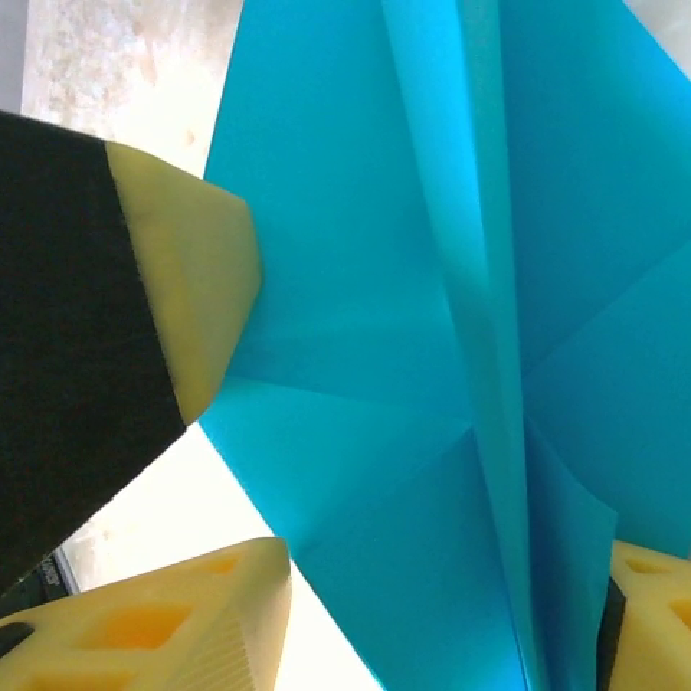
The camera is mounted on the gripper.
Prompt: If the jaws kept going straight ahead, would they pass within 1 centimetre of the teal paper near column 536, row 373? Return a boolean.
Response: False

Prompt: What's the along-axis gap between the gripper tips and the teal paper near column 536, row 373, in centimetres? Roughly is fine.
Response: 2

